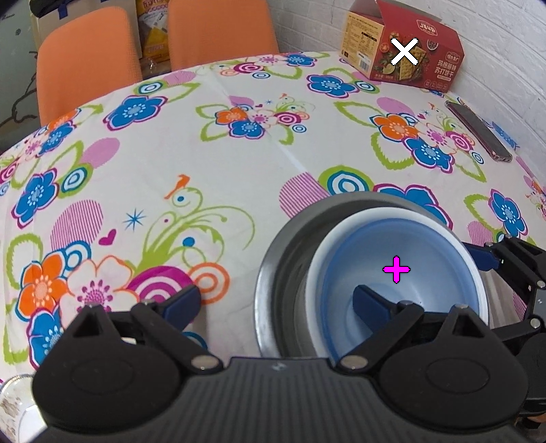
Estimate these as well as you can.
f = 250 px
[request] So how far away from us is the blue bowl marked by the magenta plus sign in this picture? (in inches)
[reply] Roughly 6.1 in from the viewpoint.
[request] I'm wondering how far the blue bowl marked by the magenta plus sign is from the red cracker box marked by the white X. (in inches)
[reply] roughly 15.5 in
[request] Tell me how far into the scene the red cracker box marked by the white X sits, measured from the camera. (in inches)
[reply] 12.6 in from the camera.
